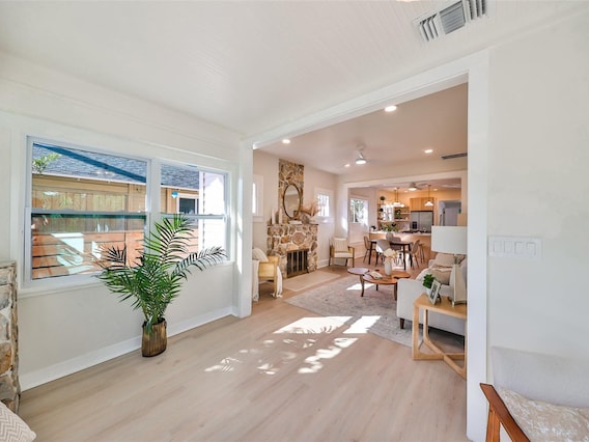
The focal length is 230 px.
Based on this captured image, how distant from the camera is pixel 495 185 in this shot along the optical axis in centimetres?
142

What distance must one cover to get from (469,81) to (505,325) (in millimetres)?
1546

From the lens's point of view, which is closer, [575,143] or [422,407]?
[575,143]

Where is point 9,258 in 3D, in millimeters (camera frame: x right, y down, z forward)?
(-2223, 297, 1852)

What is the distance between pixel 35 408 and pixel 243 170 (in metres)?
2.86

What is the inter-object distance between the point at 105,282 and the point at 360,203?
737 cm

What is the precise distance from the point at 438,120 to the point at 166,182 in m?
3.58

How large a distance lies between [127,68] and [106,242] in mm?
1618

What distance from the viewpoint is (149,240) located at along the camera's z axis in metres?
2.59

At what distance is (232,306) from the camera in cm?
342

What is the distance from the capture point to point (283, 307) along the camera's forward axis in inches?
144

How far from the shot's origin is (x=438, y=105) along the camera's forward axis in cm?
270

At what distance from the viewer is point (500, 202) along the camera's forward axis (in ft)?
4.61

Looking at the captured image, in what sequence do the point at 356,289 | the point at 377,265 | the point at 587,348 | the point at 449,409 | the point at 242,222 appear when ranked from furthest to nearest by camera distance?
the point at 377,265 → the point at 356,289 → the point at 242,222 → the point at 449,409 → the point at 587,348

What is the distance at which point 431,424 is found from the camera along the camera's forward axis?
1579 millimetres

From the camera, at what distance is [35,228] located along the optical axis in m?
2.02

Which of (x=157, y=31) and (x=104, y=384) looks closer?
(x=157, y=31)

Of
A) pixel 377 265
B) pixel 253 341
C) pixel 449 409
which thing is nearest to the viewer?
pixel 449 409

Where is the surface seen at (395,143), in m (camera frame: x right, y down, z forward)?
(1.76, -1.34, 4.05)

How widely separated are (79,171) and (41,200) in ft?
1.24

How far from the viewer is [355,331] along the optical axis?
288cm

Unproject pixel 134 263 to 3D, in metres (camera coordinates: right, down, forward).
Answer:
(-1.71, 0.45, 2.53)
